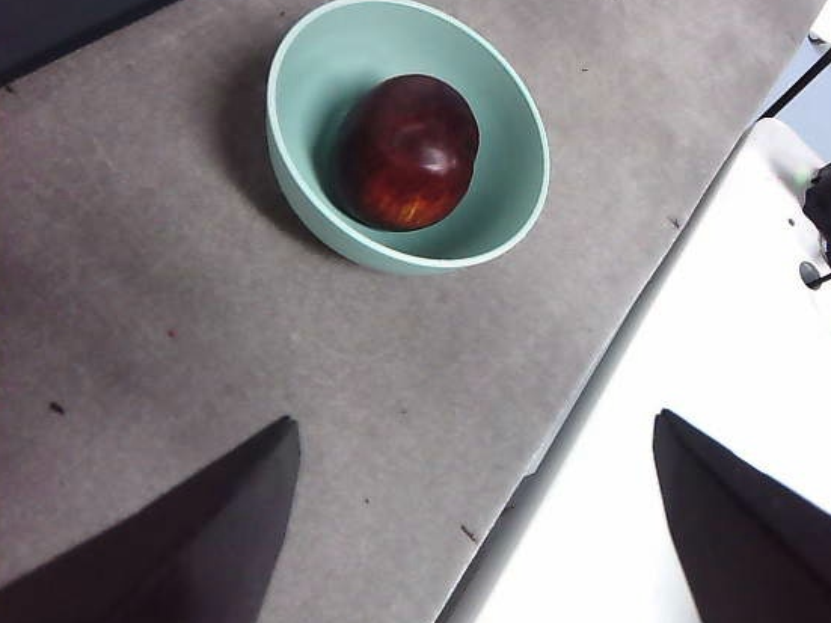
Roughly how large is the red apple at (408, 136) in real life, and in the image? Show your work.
Physical size ≈ 6.4 cm
Opposite edges: (393, 230), (419, 75)
Size in the image = sqrt((419 - 393)^2 + (230 - 75)^2) = 157 px
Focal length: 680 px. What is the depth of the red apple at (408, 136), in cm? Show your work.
Distance = focal length * physical size / size in the image = 680 * 6.4 / 157 = 27.7 cm
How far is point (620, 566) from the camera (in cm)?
30.7
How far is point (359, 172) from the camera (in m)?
0.271
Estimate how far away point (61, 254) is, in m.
0.246
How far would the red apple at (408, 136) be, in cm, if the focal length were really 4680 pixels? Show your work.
Distance = focal length * physical size / size in the image = 4680 * 6.4 / 157 = 190.8 cm
